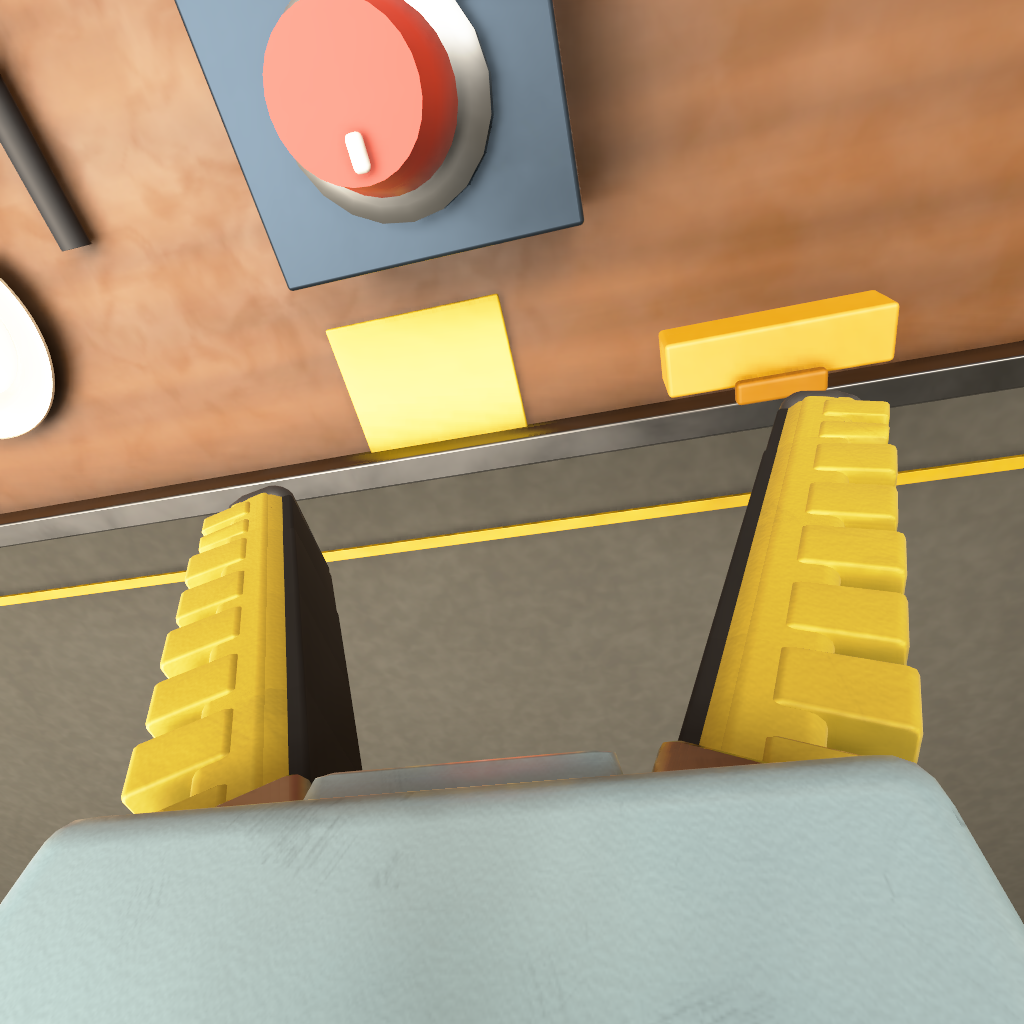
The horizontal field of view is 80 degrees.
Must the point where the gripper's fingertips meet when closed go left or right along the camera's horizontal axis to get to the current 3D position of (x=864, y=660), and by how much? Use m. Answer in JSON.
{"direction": "right", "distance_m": 0.034}

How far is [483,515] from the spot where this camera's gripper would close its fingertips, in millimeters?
1318

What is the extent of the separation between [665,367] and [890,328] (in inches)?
3.42

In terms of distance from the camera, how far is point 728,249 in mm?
330

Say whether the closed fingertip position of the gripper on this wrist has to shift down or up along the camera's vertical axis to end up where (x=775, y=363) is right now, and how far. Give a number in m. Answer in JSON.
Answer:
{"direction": "up", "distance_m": 0.058}

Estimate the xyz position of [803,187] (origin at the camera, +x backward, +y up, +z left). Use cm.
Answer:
(-31.2, 16.7, -15.0)

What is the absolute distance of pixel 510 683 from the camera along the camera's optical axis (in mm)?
1762

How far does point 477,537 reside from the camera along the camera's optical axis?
1.474m

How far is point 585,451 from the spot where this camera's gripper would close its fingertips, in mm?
246

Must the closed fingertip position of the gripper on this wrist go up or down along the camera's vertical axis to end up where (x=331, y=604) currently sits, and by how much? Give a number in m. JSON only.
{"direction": "down", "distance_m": 0.024}

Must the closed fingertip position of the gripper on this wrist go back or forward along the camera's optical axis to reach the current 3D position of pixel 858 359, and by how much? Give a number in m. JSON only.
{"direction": "forward", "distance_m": 0.106}

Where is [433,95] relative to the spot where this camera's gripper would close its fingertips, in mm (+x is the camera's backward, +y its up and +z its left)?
(-61, 135, 30)

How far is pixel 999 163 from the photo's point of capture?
299 millimetres

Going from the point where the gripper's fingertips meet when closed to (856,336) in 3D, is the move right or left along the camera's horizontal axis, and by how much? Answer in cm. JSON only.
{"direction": "right", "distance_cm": 13.4}

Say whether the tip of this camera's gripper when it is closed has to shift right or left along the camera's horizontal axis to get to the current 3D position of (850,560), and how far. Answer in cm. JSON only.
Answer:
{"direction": "right", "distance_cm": 3.9}

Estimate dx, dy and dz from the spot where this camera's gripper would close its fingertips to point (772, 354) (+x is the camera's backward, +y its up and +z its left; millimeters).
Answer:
(-108, 61, -103)

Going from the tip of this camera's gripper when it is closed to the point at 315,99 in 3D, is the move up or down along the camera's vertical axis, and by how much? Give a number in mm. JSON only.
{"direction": "up", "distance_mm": 130}

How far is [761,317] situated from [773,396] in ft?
0.111

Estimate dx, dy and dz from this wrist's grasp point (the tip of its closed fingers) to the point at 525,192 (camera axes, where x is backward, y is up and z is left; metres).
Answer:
(-0.112, 0.130, -0.002)

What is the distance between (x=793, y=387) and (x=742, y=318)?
3.7 centimetres
